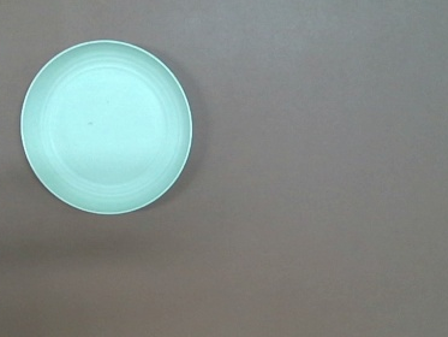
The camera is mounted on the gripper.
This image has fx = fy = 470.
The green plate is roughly 22.3 centimetres across.
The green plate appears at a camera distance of 61.9 centimetres.
